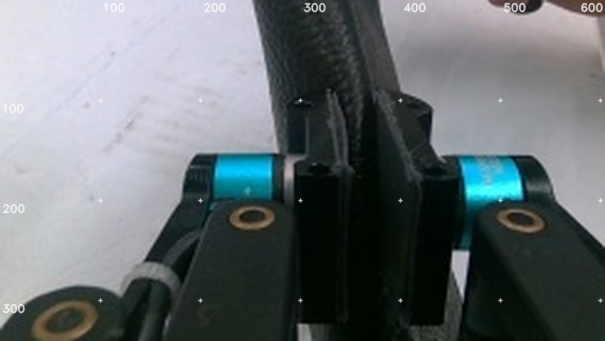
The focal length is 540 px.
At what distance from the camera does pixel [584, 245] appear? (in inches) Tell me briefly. I'd say 2.7 inches.
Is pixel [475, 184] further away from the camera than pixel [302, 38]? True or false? False.
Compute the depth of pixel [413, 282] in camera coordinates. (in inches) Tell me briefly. Its depth is about 3.4 inches.
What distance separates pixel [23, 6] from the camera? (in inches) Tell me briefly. Close to 13.2 inches.
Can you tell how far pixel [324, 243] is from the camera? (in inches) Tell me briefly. Estimated at 3.4 inches.
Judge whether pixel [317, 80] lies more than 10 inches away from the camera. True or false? False.
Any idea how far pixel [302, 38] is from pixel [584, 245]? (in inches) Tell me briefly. Best guess: 3.4 inches.
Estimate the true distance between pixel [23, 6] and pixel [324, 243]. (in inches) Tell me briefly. About 13.0 inches, straight-line.
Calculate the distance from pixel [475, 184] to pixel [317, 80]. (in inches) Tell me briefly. Straight line: 2.2 inches.
